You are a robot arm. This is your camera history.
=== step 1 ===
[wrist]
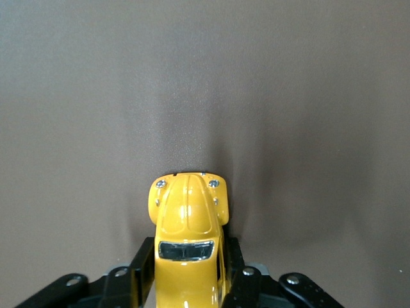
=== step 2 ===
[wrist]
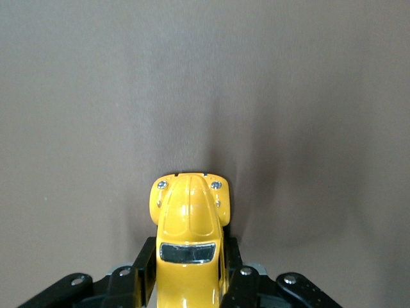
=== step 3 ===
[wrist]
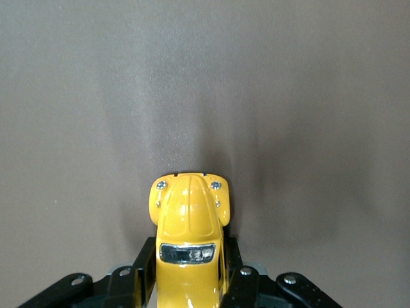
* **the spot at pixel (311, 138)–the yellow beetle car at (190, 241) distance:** 8.8 cm
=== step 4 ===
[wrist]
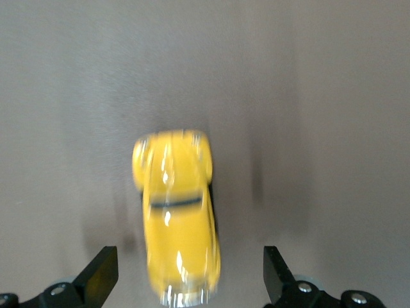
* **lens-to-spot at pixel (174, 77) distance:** 15.6 cm
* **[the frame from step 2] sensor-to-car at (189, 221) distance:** 12.9 cm
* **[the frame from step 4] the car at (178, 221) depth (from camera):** 13.0 cm
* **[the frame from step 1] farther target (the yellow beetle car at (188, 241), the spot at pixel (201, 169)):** the spot at pixel (201, 169)
